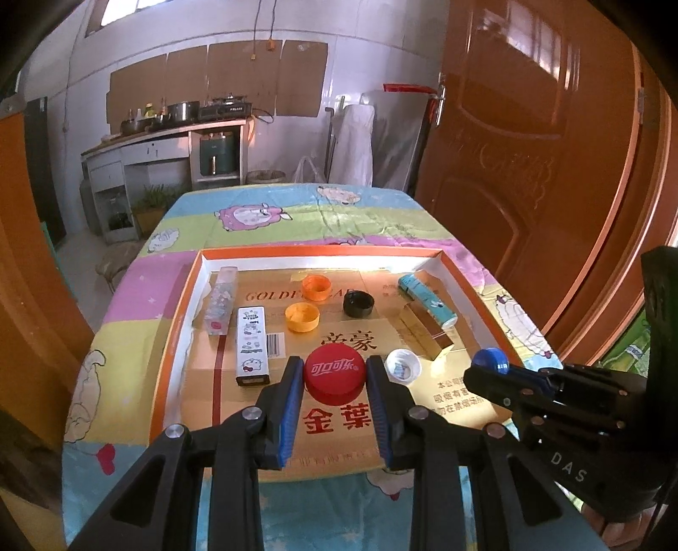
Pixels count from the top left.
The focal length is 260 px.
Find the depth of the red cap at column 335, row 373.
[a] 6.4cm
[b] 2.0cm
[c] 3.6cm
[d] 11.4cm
d
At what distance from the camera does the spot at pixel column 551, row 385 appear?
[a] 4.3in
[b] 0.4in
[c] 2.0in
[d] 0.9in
a
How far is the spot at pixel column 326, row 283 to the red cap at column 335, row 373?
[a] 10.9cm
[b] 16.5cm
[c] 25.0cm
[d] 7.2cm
b
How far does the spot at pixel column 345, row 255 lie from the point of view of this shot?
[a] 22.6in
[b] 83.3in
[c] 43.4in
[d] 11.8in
d
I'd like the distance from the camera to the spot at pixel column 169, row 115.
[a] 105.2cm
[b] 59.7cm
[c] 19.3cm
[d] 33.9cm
a
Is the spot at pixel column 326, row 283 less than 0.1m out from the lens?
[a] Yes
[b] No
b
